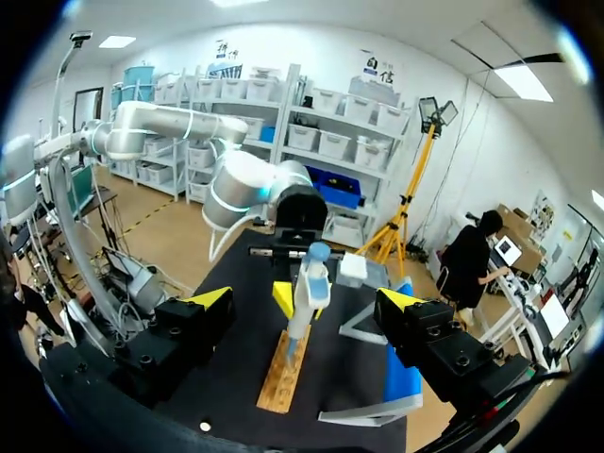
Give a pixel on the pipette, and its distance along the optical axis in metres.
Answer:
(309, 288), 0.160 metres

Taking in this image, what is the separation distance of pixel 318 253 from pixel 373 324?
567 mm

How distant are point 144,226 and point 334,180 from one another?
7.395 feet

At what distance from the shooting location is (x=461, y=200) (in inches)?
85.26

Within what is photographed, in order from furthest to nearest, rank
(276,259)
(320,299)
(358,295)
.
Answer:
(358,295) → (276,259) → (320,299)

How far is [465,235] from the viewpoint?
4.131 feet

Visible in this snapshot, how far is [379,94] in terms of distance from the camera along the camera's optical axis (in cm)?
184.6

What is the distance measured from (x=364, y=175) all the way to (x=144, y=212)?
286.5 centimetres

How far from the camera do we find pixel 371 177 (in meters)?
2.328

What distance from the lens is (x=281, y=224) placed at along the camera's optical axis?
0.883ft

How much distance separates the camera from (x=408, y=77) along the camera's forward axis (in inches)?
65.65

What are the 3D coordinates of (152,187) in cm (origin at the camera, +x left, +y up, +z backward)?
(237.4, 51.3, -237.6)

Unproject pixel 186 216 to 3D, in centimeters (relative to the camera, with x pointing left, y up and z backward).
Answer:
(146.0, 4.8, -212.1)

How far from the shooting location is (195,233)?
1.913m

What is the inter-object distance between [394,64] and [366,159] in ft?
4.431

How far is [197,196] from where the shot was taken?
2262 mm

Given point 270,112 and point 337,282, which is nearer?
point 337,282

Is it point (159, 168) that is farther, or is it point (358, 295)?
point (159, 168)
